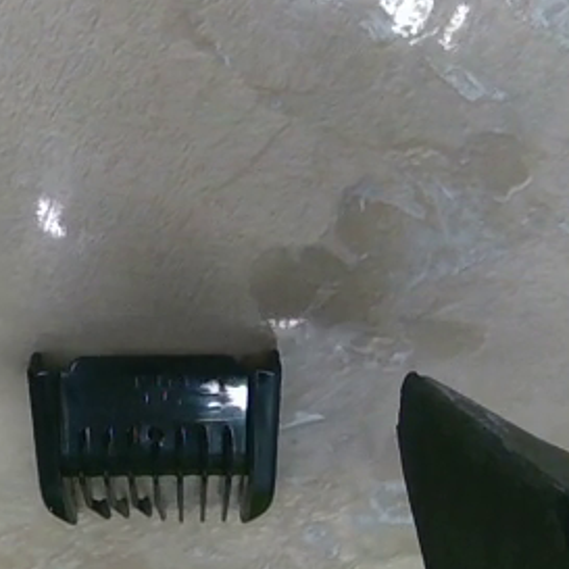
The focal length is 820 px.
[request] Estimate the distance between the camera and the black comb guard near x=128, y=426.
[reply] Roughly 0.161 metres.
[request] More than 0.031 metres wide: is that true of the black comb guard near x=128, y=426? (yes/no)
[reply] Yes
